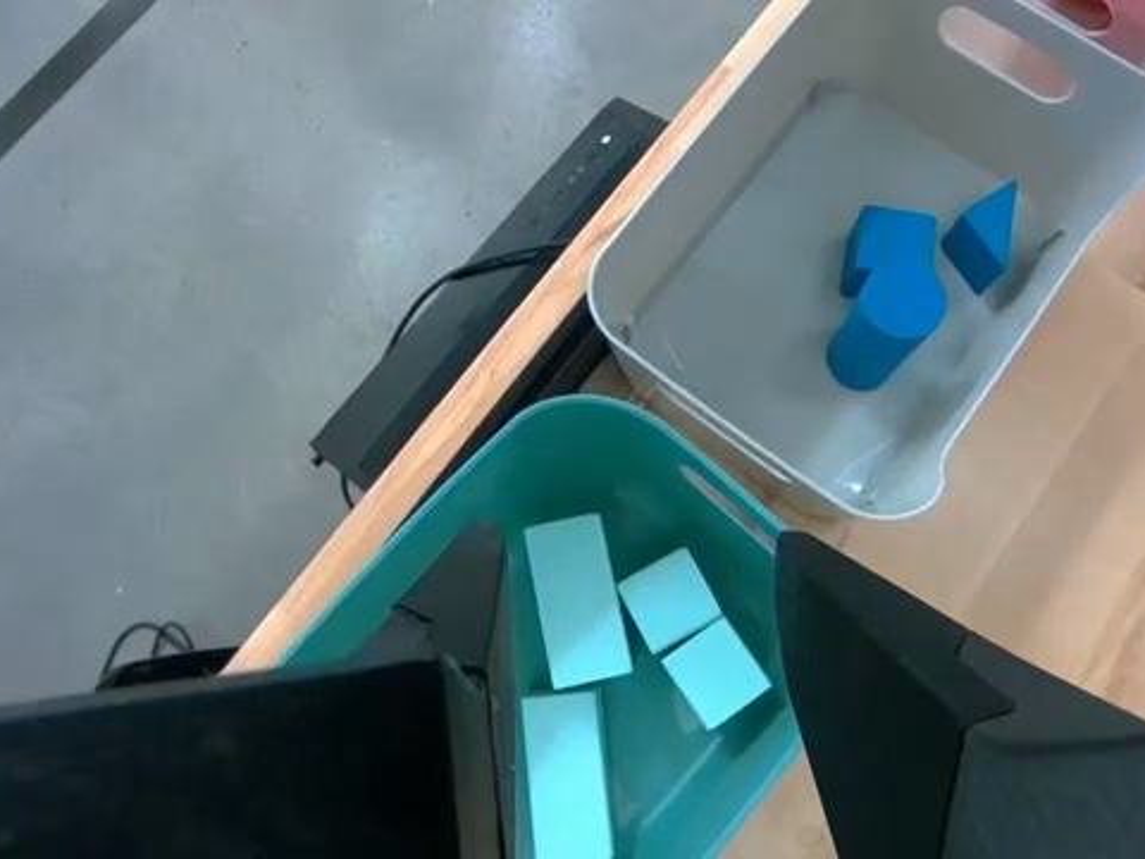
[request] If one sentence says the white bin at (871, 118) is not left of centre and another says the white bin at (871, 118) is not right of centre, which sentence is correct, the first or the second?
[reply] the first
[request] Which side of the blue block at (976, 242), right or left from the camera's view, is nearer to the light teal block at (573, 595) for a hand to reach in?
[reply] left
